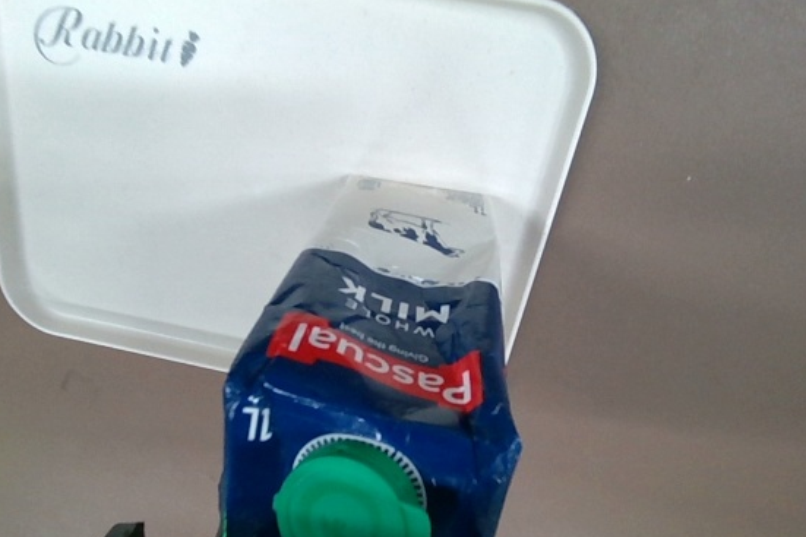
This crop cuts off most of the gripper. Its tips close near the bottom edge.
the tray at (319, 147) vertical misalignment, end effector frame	13.5 cm up
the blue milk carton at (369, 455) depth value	12.2 cm
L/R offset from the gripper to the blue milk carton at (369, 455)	1.5 cm right
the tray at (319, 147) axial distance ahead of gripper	14.5 cm
